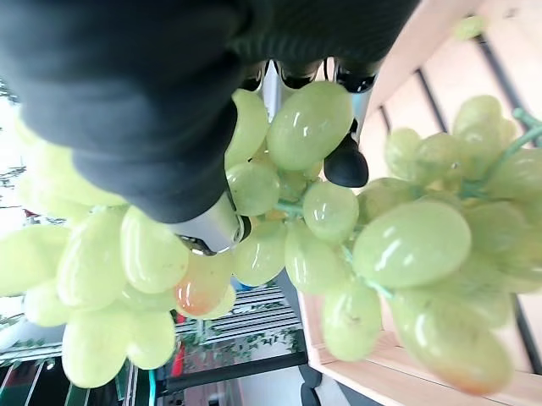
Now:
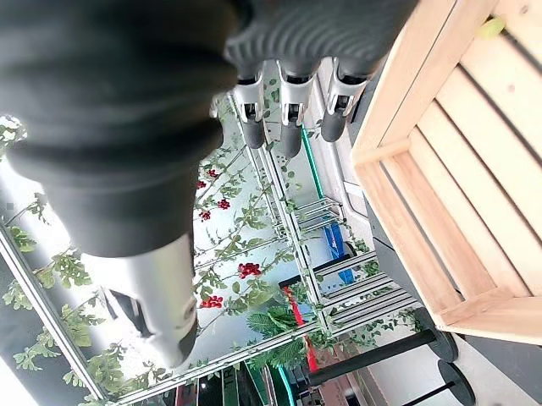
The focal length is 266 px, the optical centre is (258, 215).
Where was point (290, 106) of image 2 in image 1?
moved
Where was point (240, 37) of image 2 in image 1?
moved
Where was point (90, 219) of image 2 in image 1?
moved
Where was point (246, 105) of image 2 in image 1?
moved
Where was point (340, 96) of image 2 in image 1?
moved
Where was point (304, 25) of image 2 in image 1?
moved
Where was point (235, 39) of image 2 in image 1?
moved
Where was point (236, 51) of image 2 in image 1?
moved
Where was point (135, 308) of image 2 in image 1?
moved
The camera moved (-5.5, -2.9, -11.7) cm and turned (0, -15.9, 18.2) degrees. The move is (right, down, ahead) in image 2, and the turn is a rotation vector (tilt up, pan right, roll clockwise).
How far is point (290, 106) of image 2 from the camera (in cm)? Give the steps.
Match in image 1: it moved, so can't triangulate
Depth by eye ≈ 15.1 cm
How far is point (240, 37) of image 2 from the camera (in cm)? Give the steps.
Match in image 1: it moved, so can't triangulate
Depth by eye ≈ 6.8 cm
